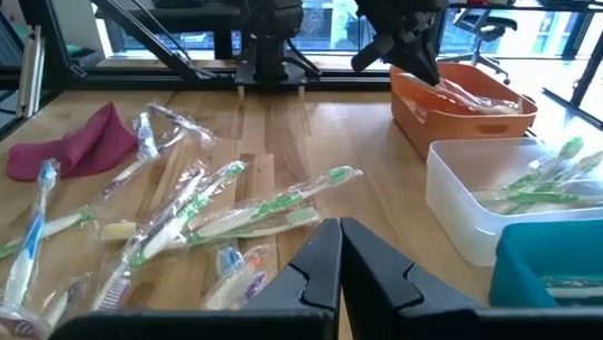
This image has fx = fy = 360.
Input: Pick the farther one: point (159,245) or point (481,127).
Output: point (481,127)
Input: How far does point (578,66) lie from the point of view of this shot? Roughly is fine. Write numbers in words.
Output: one hundred thirty-four inches
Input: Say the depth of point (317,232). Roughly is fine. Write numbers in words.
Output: four inches
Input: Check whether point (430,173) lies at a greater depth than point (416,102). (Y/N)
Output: N
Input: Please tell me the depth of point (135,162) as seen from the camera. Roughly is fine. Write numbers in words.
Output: seventeen inches
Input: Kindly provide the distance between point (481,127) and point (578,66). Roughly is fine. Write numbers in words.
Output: one hundred fifty-eight inches
